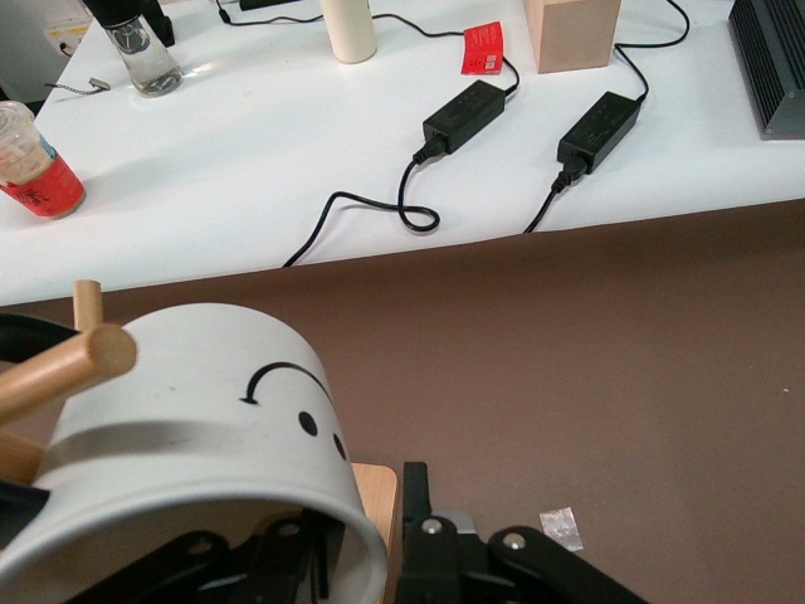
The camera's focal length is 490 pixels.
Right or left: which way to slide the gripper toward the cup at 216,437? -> Left.
